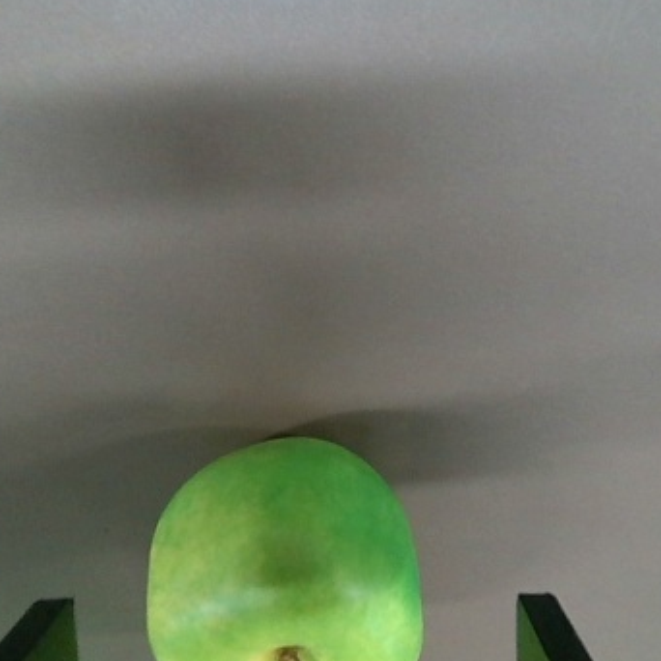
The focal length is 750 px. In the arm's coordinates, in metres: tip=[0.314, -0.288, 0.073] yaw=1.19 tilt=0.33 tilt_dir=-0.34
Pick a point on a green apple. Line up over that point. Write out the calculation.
Green apple: pixel (285, 588)
Going straight down, the gripper lands at: (301, 512)
Offset right in the image: about -0.004 m
Offset up in the image: about -0.011 m
Image right, in the arm's axes = (cos(yaw), sin(yaw)) = (cos(1.19), sin(1.19)) = (0.372, 0.928)
Image up, in the arm's axes = (-sin(yaw), cos(yaw)) = (-0.928, 0.372)
Move = offset right * image right + offset up * image up = -0.004 * (0.372, 0.928) + (-0.011) * (-0.928, 0.372) = (0.009, -0.008) m
New position = tip + move = (0.314, -0.288) + (0.009, -0.008) = (0.323, -0.296) m
Distance to move = sqrt(0.009^2 + (-0.008)^2) = 0.012 m
Lined up before the move (within 0.02 m)? 0.012 < 0.02, so yes
